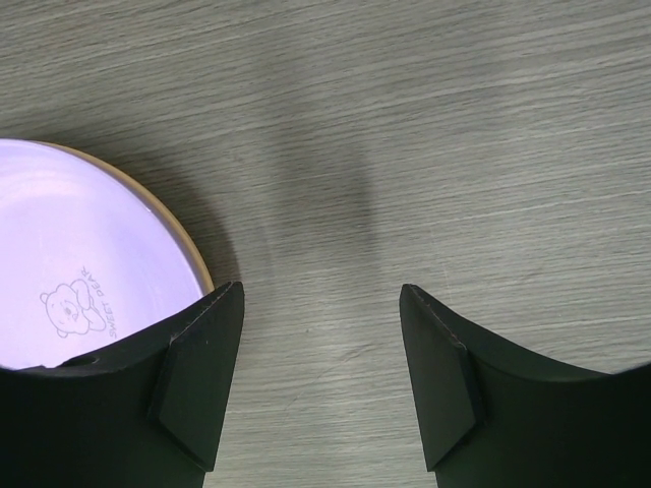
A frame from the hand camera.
**Question:** Of the two, the spot at pixel [339, 444] and the spot at pixel [40, 97], which is closest to the camera?
**Answer:** the spot at pixel [40, 97]

**Question:** Depth reading at the spot at pixel [317, 219]?
**Answer:** roughly 21.7 centimeters

**Question:** I want to know how far the spot at pixel [135, 79] is from the camera.
**Answer:** roughly 20.9 centimeters

**Question:** From this vantage point, how far off is the spot at pixel [220, 176]?
**Answer:** roughly 21.7 centimeters

**Question:** Distance between the spot at pixel [40, 97] and the spot at pixel [317, 219] please
**Answer:** roughly 16.7 centimeters

**Question:** How far does the camera sit from the spot at pixel [422, 252]?
**Answer:** roughly 21.5 centimeters

**Question:** From where this photo was taken, how far away is the spot at pixel [20, 48]?
**Answer:** roughly 21.1 centimeters

